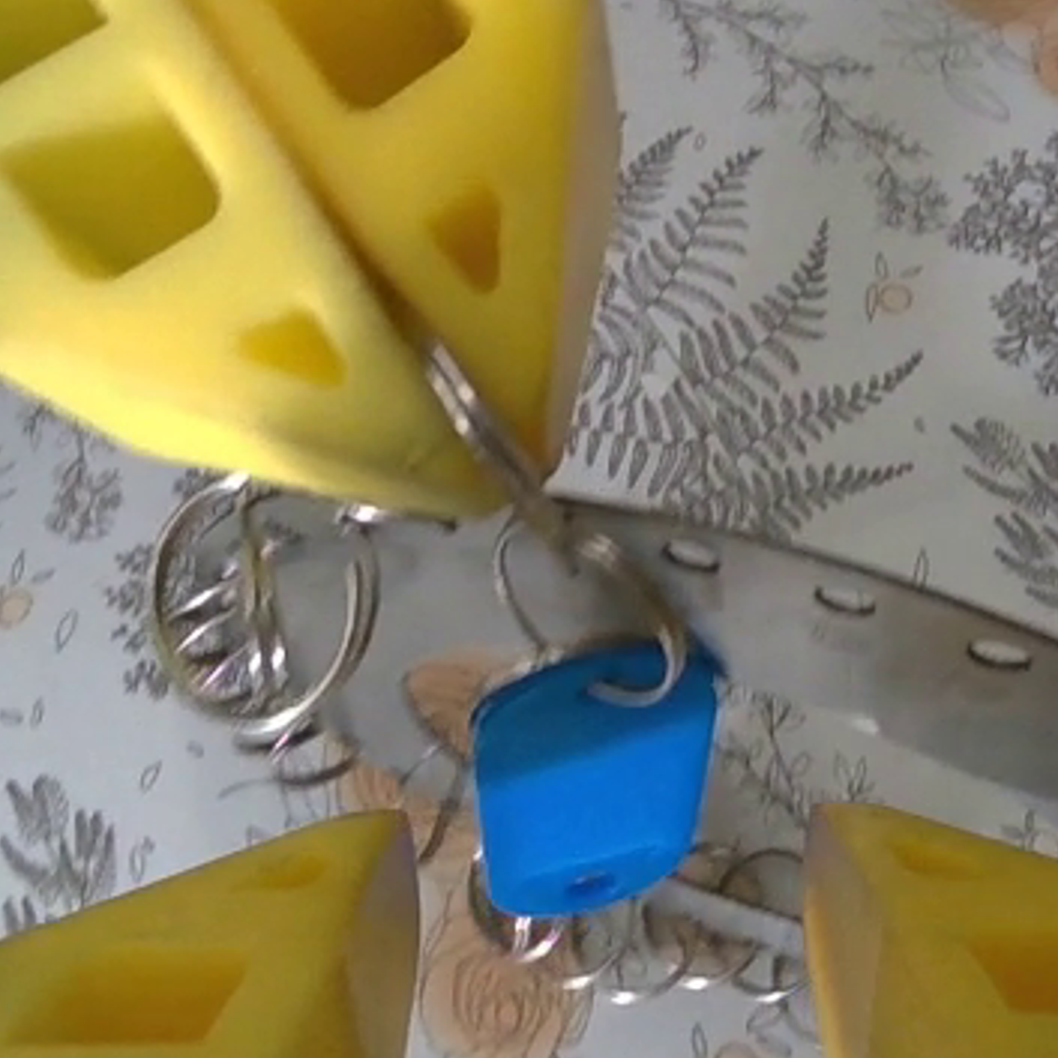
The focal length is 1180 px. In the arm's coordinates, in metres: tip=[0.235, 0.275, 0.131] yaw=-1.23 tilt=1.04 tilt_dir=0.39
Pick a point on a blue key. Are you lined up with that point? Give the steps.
Blue key: pixel (588, 786)
Where the gripper would land if it went straight down: (676, 1037)
Gap right in the image: about -0.003 m
Gap up in the image: about 0.010 m
Image right, in the arm's axes = (cos(yaw), sin(yaw)) = (cos(-1.23), sin(-1.23)) = (0.334, -0.942)
Image up, in the arm's axes = (-sin(yaw), cos(yaw)) = (0.942, 0.334)
Move = gap right * image right + gap up * image up = -0.003 * (0.334, -0.942) + 0.010 * (0.942, 0.334) = (0.008, 0.006) m
New position = tip + move = (0.235, 0.275) + (0.008, 0.006) = (0.243, 0.281) m
Distance to move = sqrt(0.008^2 + 0.006^2) = 0.010 m
Lined up (within 0.02 m)? 0.010 < 0.02, so yes
